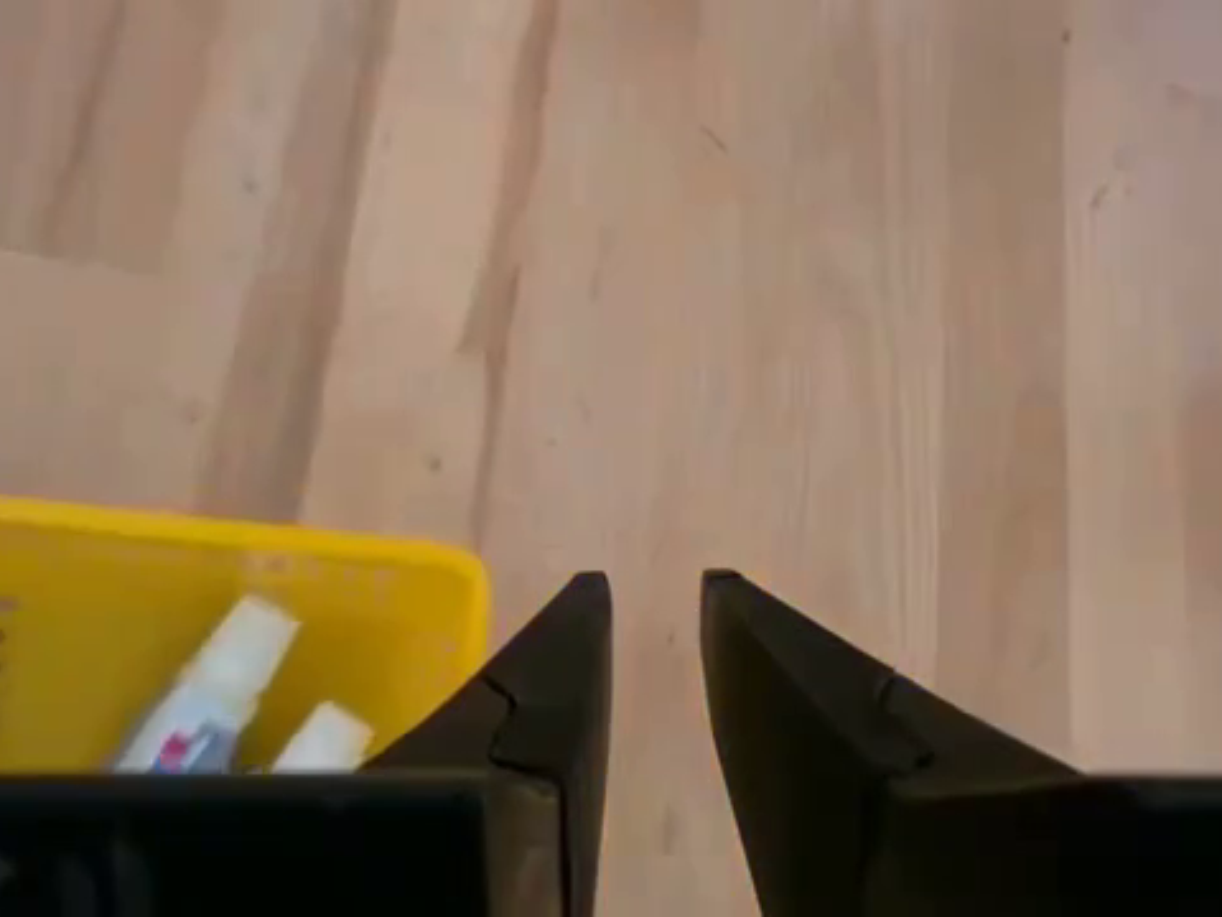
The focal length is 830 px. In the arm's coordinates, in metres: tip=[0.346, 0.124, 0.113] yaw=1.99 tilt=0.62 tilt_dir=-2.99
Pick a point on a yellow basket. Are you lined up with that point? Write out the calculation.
Yellow basket: at (87, 574)
Going straight down, the gripper lands at: (533, 632)
Error right in the picture ~ -0.100 m
Error up in the picture ~ 0.011 m
Picture right, in the arm's axes = (cos(yaw), sin(yaw)) = (cos(1.99), sin(1.99)) = (-0.407, 0.913)
Picture up, in the arm's axes = (-sin(yaw), cos(yaw)) = (-0.913, -0.407)
Move = error right * picture right + error up * picture up = -0.100 * (-0.407, 0.913) + 0.011 * (-0.913, -0.407) = (0.031, -0.096) m
Target = tip + move = (0.346, 0.124) + (0.031, -0.096) = (0.377, 0.028) m
Length of the move = sqrt(0.031**2 + (-0.096)**2) = 0.101 m
Lined up (within 0.02 m)? 0.101 >= 0.02, so no
